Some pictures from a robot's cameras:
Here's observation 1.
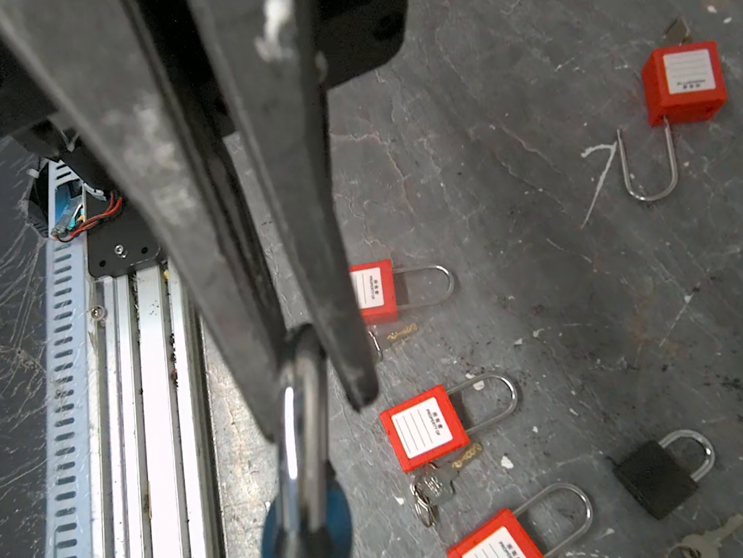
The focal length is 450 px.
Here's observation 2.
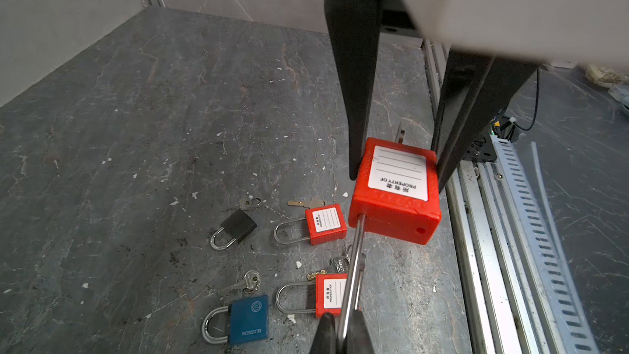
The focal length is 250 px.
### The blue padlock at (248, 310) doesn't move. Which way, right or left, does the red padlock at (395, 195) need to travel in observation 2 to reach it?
left

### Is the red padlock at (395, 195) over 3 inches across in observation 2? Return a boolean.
False

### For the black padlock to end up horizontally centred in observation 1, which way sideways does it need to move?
left

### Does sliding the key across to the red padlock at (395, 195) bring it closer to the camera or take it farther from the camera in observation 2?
closer

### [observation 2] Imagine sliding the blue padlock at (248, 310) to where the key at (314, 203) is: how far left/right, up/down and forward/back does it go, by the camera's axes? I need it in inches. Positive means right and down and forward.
[2, -4, 4]

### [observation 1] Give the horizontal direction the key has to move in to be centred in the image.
left

